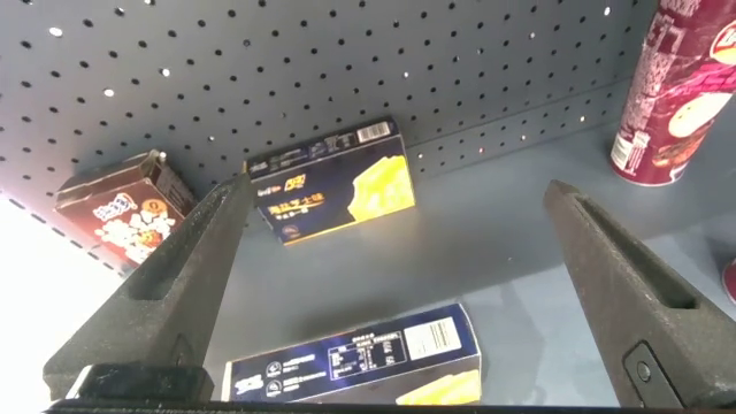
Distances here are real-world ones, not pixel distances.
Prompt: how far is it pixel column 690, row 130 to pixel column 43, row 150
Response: 23.3 in

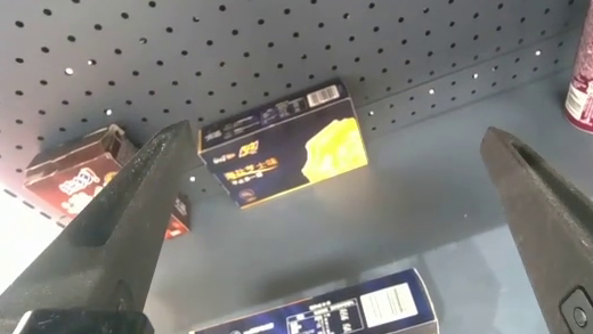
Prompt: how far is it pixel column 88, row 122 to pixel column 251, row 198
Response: 7.4 in

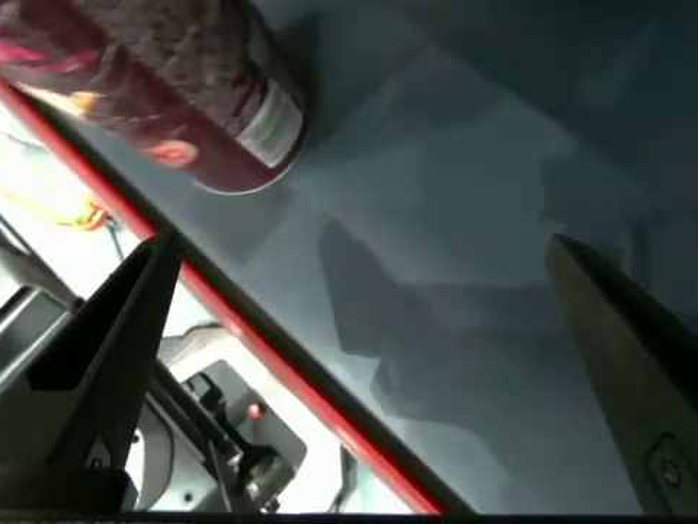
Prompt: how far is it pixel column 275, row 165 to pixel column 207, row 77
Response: 2.6 in

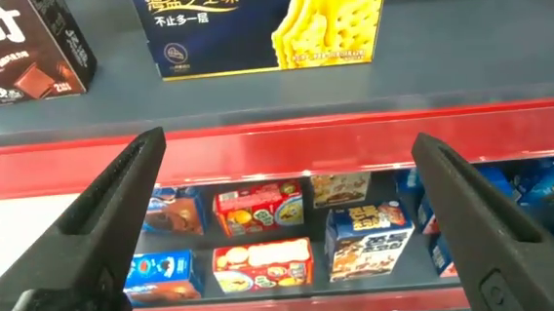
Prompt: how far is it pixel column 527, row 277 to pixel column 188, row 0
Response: 8.7 in

